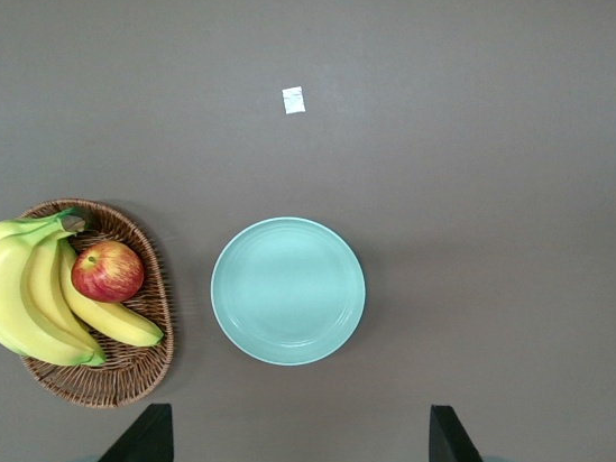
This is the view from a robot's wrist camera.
How far away does the surface at (454, 408) sit from the point where this was shot?
Answer:
59.5 centimeters.
Work out how far the small white scrap at (293, 101) is from the camera's viewpoint.
Answer:
54.3 centimeters.
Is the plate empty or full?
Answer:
The plate is empty.
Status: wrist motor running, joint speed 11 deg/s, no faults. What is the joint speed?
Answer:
The joint speed is 11 deg/s.
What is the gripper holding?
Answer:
The gripper isn't holding anything.
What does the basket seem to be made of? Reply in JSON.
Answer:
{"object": "basket", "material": "wicker"}
